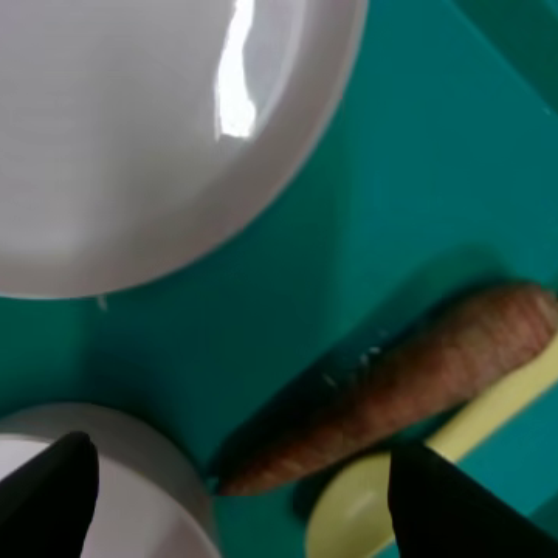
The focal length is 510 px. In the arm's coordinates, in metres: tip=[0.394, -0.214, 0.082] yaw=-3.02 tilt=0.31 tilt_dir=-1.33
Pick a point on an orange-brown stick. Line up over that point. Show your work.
Orange-brown stick: pixel (496, 330)
Where the gripper would land: (251, 344)
Offset right in the picture ≈ 0.072 m
Offset up in the picture ≈ 0.011 m
Picture right, in the arm's axes = (cos(yaw), sin(yaw)) = (cos(-3.02), sin(-3.02)) = (-0.993, -0.121)
Picture up, in the arm's axes = (-sin(yaw), cos(yaw)) = (0.121, -0.993)
Move = offset right · picture right + offset up · picture up = 0.072 · (-0.993, -0.121) + 0.011 · (0.121, -0.993) = (-0.070, -0.020) m
Goal = tip + move = (0.394, -0.214) + (-0.070, -0.020) = (0.324, -0.234) m
Length of the move = √((-0.070)² + (-0.020)²) = 0.073 m
Lined up before the move (within 0.02 m)? 0.073 ≥ 0.02, so no
